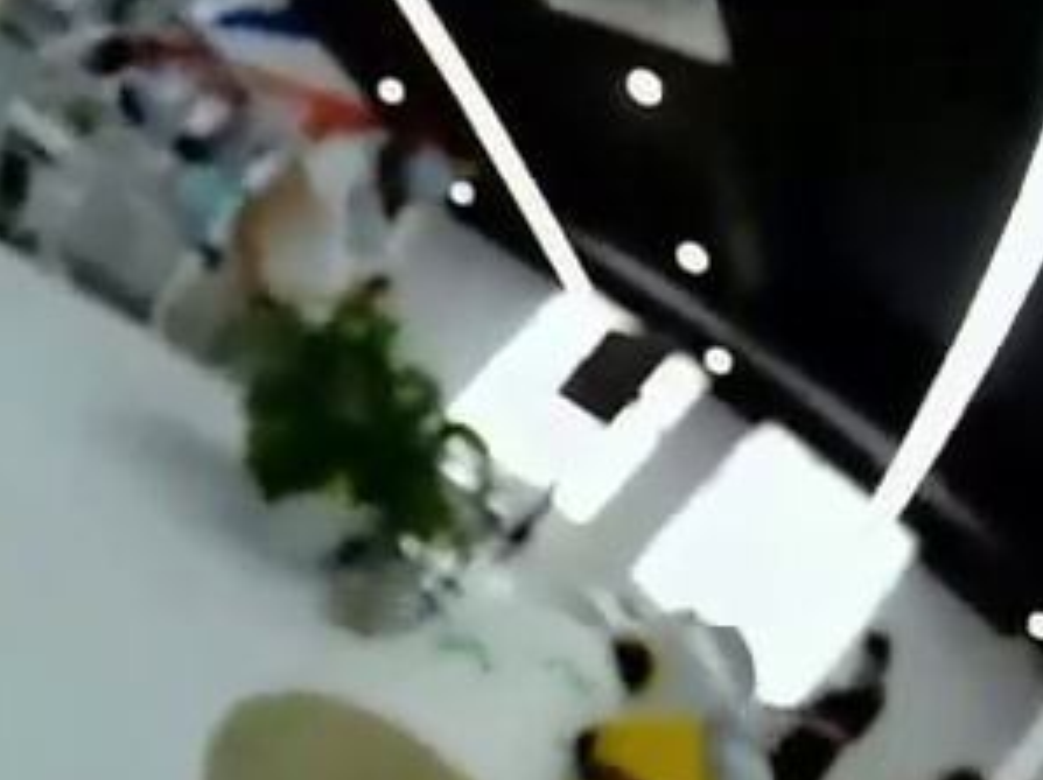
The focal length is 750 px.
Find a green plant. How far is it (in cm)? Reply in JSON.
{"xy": [348, 421], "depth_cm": 80.0}
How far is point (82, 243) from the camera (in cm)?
221.7
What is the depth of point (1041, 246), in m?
1.92
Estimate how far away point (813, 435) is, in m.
5.39
